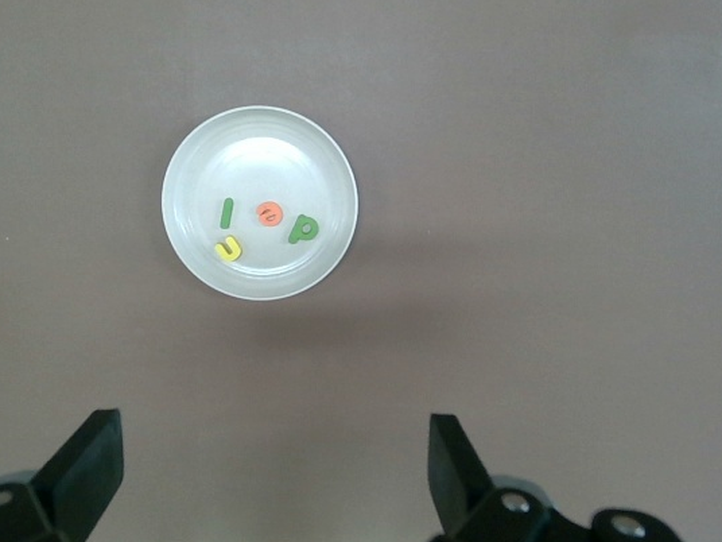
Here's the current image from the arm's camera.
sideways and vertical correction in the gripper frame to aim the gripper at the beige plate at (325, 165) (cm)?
The in-plane displacement from the gripper axis to the beige plate at (325, 165) amounts to 2.6 cm to the right and 8.6 cm up.
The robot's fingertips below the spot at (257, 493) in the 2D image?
No.
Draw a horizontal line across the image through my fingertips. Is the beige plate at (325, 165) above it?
Yes.
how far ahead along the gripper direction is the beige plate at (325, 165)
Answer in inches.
Still 15.3 in.
